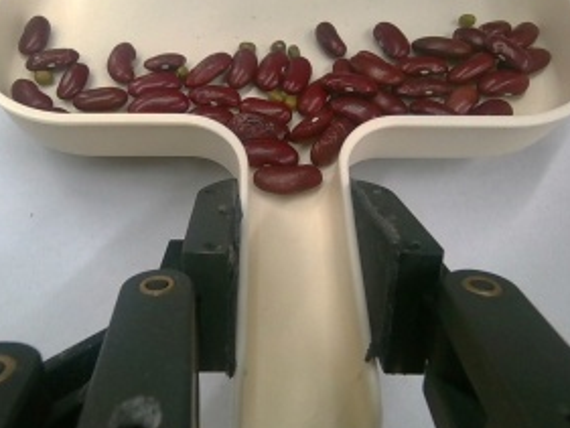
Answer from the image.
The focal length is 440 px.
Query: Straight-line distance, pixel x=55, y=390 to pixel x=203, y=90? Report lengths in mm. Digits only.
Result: 86
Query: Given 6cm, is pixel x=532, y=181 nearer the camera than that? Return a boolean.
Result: False
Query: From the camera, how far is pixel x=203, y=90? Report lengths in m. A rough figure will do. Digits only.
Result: 0.12
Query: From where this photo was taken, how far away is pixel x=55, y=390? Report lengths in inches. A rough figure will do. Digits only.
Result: 2
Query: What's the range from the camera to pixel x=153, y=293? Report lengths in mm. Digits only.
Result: 67
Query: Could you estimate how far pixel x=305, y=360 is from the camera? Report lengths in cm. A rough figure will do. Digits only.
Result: 9
